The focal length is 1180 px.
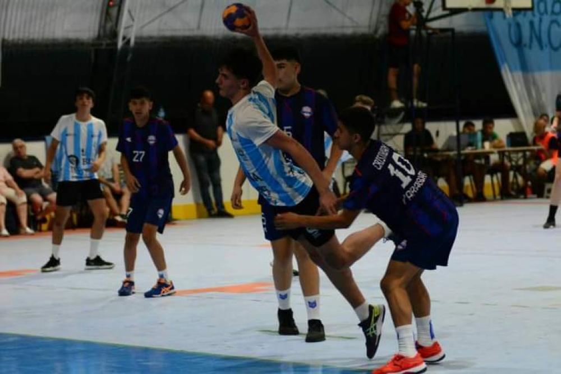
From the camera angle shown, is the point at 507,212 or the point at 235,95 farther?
the point at 507,212

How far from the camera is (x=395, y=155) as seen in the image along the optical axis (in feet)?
22.1

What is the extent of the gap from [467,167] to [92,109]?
26.4 feet

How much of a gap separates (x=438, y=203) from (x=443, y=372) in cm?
95

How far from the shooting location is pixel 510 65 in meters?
25.5

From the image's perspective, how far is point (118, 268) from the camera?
43.1ft

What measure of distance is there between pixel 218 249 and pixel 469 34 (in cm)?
1330

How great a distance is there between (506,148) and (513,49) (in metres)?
2.45

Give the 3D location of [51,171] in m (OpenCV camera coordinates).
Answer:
(-3.76, -0.25, 19.36)

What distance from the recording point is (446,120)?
1008 inches

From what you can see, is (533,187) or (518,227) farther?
(533,187)

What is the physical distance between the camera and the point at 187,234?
17.8 m

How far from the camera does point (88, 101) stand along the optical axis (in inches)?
523

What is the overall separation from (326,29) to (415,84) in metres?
2.17

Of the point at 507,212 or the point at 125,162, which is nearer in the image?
the point at 125,162

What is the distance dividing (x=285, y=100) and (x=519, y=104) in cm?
1814

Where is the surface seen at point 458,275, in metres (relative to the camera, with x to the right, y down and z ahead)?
(1.68, 0.84, 11.15)

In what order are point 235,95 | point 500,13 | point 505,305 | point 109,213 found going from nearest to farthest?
point 235,95 < point 505,305 < point 109,213 < point 500,13

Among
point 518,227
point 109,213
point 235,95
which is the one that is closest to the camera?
point 235,95

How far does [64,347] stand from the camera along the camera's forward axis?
7801 mm

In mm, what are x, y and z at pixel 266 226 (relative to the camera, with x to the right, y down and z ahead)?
(-96, 263, 7891)

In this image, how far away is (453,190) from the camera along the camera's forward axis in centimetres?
2372

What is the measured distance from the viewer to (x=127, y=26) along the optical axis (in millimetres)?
21078
